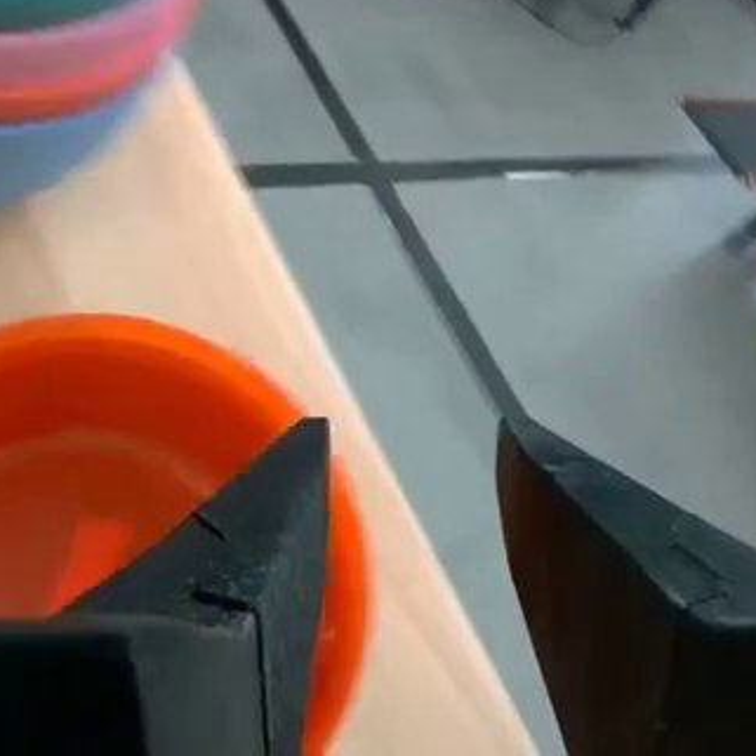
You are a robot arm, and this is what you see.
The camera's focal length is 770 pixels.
Operator: Whether the orange bowl at pixel (20, 469) is to the gripper's right.
Robot: no
Operator: Please estimate how far the orange bowl at pixel (20, 469) lies ahead of the gripper tips along its pointing axis. Report lengths in mm.
Robot: 75
Operator: Need the vertical delta between the gripper's pointing axis and the orange bowl at pixel (20, 469) in gripper coordinates. Report lengths in mm. Positive means up.
Robot: -46
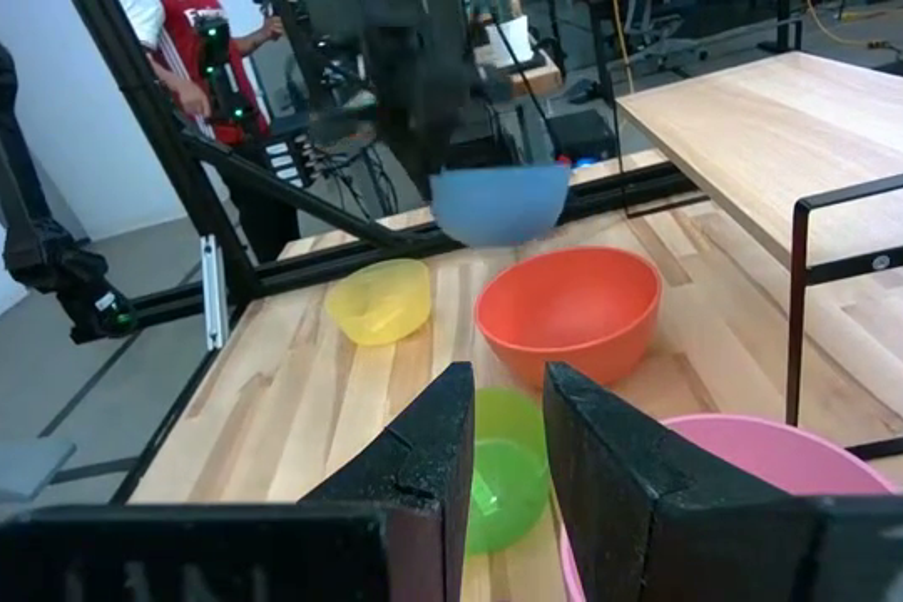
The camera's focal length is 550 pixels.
Operator: Whether the pink bowl at pixel (768, 448) is to the gripper's right.
Robot: yes
Operator: Please estimate how far the orange bowl at pixel (567, 308) lies ahead of the gripper tips along its pointing axis. Report lengths in mm.
Robot: 371
Operator: Need the vertical delta between the gripper's pointing axis and the green bowl at pixel (509, 492) in gripper coordinates. Report lengths in mm. Use signs: + is up.
Robot: -201
